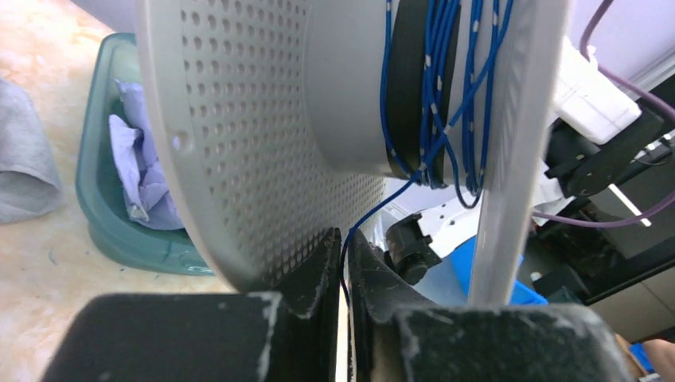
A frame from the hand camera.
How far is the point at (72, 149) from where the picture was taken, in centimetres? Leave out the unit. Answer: 40
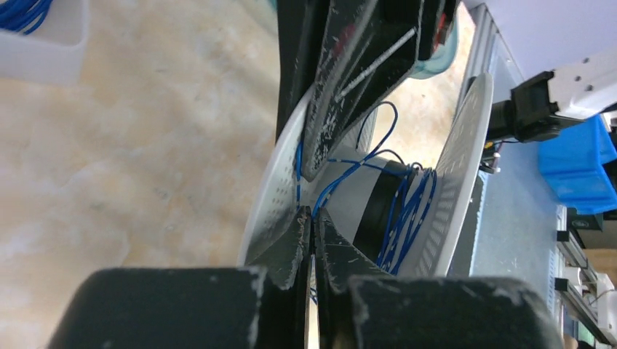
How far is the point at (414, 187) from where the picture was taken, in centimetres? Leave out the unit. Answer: 16
